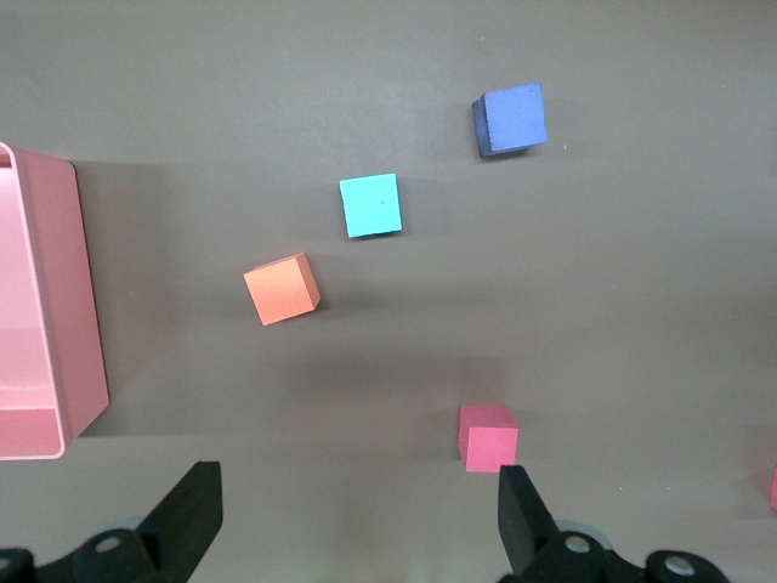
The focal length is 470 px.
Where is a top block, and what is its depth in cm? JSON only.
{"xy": [508, 114], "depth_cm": 47.4}
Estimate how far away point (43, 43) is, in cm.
50.5
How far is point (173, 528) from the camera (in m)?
0.12
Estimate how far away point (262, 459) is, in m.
0.62
